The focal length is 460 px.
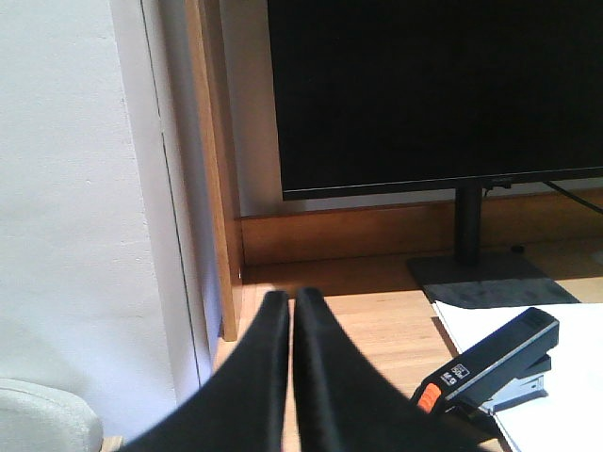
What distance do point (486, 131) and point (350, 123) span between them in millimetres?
156

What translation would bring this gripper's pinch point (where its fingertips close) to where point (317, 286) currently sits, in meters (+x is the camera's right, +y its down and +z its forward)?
(0.035, 0.081, 0.530)

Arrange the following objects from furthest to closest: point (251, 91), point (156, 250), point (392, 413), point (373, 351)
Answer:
point (251, 91), point (156, 250), point (373, 351), point (392, 413)

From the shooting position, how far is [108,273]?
0.517 meters

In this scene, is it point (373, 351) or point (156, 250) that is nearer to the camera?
point (373, 351)

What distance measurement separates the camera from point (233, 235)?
0.596 meters

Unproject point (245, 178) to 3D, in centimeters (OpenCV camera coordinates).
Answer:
(-7.2, -4.4, 73.0)

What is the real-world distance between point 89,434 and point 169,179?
30.5 cm

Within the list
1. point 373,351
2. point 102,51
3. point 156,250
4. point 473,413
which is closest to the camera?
point 473,413

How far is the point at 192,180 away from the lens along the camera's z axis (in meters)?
0.657

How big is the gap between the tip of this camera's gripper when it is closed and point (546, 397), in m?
0.378

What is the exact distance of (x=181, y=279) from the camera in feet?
2.018

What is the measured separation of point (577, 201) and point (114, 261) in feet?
2.227

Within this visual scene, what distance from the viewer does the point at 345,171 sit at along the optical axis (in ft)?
1.805

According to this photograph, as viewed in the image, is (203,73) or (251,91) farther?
(251,91)

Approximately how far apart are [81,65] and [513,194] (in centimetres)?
62.1

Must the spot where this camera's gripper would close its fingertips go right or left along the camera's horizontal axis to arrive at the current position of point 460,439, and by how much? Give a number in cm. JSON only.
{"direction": "right", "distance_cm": 2.1}

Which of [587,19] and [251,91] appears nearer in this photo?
[587,19]

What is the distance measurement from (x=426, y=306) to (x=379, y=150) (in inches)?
7.75

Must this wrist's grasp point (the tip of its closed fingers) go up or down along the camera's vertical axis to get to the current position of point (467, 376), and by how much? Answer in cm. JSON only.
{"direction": "down", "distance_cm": 10.1}

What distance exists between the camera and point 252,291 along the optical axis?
65.9 cm

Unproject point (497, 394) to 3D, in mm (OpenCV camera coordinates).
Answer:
(167, 153, 385)

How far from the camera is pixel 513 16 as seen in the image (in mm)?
508

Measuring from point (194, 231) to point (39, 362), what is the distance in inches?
9.46

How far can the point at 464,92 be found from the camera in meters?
0.529

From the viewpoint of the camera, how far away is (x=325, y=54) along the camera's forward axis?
51.8cm

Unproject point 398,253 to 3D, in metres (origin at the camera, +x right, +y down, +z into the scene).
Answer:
(0.164, 0.073, 0.724)
